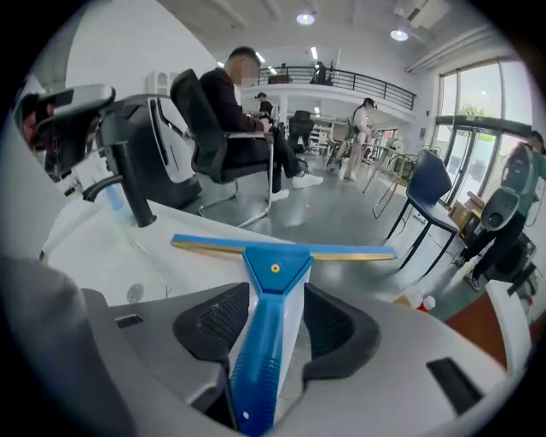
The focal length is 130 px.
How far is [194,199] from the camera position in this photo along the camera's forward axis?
1.38 metres

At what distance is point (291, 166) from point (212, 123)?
68.3cm

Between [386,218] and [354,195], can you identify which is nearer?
[386,218]

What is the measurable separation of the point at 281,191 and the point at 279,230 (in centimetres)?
55.9

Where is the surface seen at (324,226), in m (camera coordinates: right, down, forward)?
(0.443, 0.064, 1.130)

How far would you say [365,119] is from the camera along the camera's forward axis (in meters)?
1.62

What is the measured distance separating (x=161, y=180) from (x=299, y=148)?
8.389 feet

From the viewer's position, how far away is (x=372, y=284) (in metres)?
0.68

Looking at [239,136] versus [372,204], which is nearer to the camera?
[239,136]

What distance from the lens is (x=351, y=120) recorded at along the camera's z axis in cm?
179.7

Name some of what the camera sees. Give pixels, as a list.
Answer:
- squeegee [271, 294]

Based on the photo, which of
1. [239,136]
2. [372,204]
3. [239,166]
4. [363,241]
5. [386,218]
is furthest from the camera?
[372,204]

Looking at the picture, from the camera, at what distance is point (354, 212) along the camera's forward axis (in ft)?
4.43

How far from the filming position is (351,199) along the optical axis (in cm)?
163.7

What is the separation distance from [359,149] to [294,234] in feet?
7.27

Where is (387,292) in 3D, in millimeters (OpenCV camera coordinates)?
(733, 477, 620)

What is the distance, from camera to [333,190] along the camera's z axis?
1.83m

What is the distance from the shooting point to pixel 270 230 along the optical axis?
1046 mm
